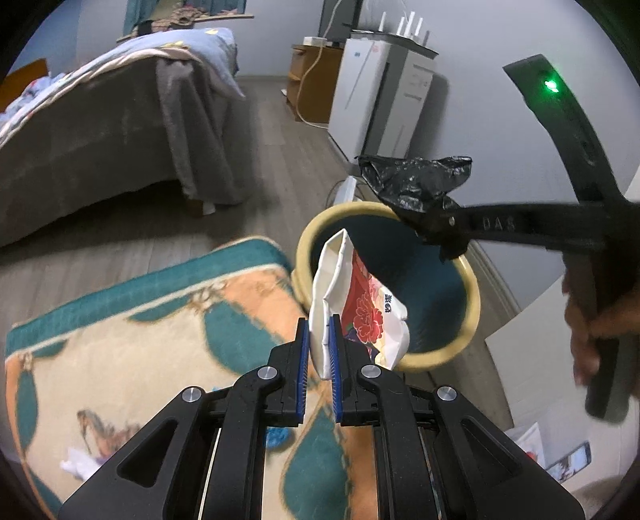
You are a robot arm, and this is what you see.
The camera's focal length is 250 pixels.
Q: Tell me the distance from the camera to the surface at 309,58.
(A) 156 centimetres (B) 100 centimetres
A: (B)
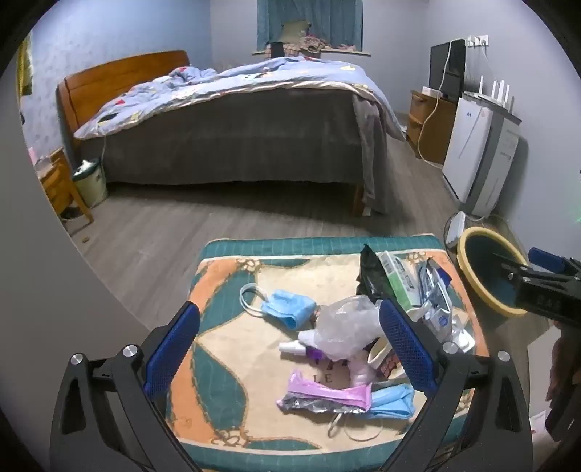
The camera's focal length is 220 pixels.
Q: Tell me the distance from the camera to the surface at 125,311.
(A) 23 centimetres (B) 16 centimetres
A: (A)
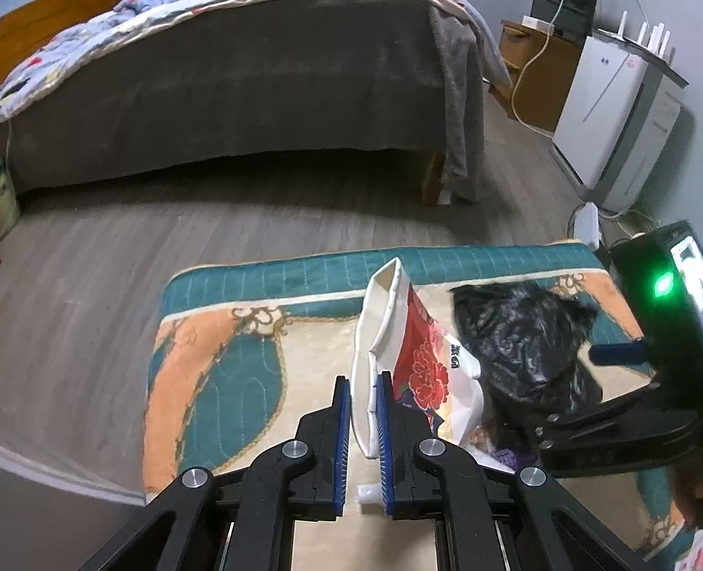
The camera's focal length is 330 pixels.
Q: Tell me the distance from the camera to the surface at 155,370.
(A) 24 centimetres (B) 35 centimetres (C) 51 centimetres
A: (A)
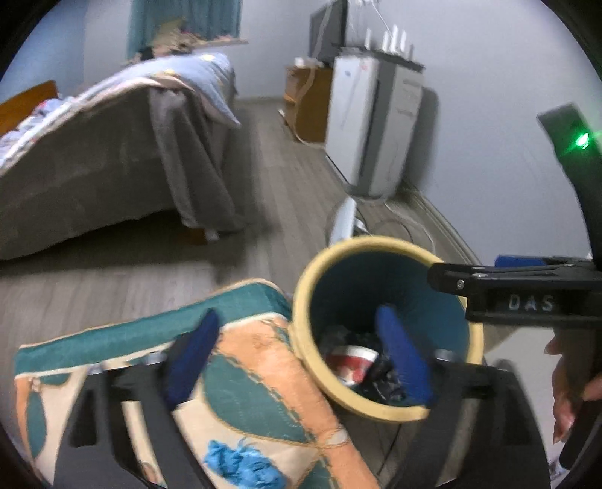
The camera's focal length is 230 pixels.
Q: Tell me the distance from the camera to the surface at 496,306. Round it.
A: 7 centimetres
